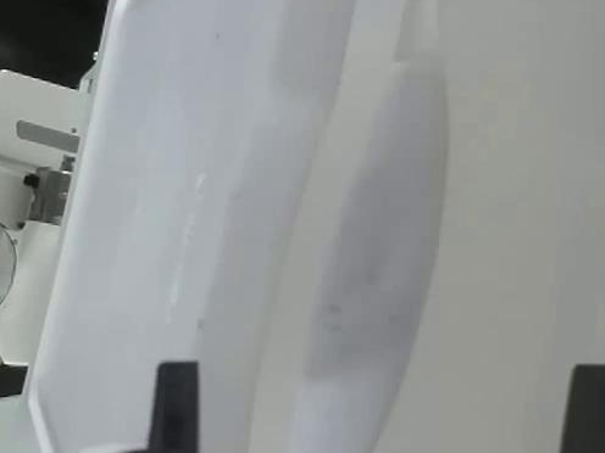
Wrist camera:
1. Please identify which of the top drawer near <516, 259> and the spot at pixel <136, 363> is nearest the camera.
the top drawer near <516, 259>
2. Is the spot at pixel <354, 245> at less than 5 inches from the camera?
nope
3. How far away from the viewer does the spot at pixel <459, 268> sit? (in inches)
8.0 inches
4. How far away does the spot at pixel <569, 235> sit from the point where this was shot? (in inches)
8.4 inches
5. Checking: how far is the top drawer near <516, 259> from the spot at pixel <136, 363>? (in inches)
4.8 inches
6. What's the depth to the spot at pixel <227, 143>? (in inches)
8.2 inches
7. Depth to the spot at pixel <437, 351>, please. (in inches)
8.0 inches
